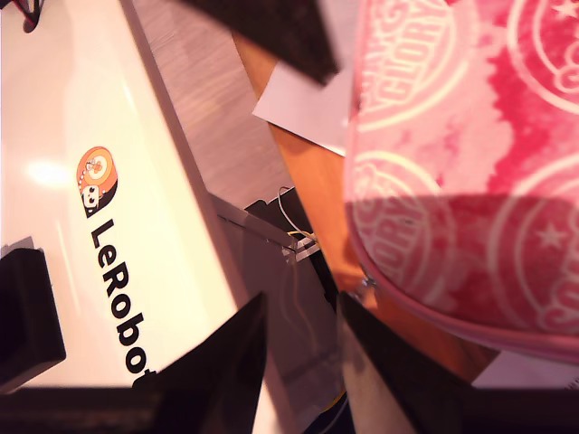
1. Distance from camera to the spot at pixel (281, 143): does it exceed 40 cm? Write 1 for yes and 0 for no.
0
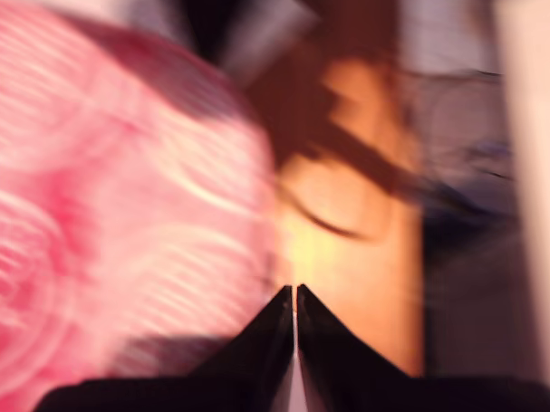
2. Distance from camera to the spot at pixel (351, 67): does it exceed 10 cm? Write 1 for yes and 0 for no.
1
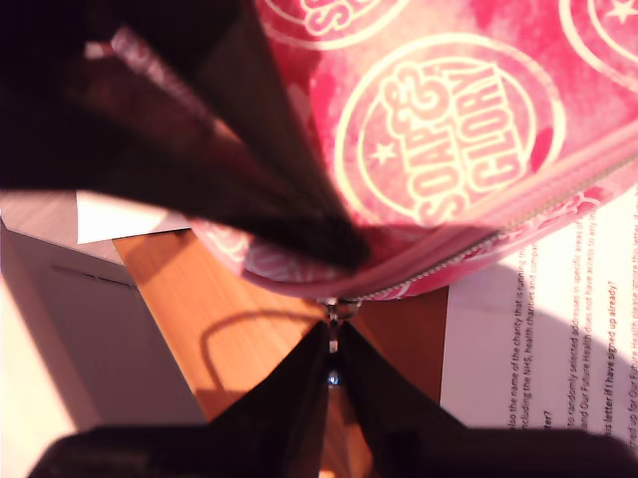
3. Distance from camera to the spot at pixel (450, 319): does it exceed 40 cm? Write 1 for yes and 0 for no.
0
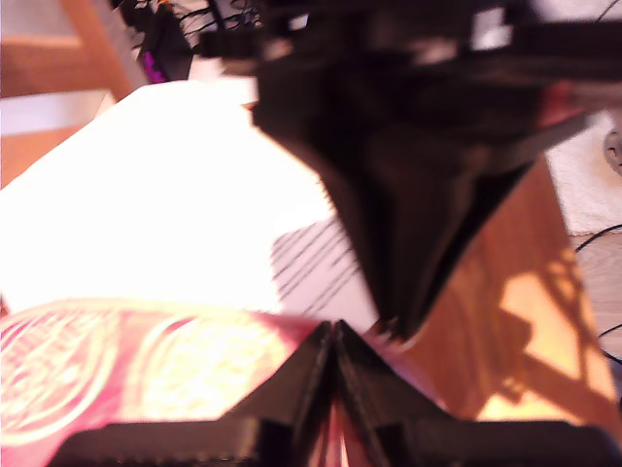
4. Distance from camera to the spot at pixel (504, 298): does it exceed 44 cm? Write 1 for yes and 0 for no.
0
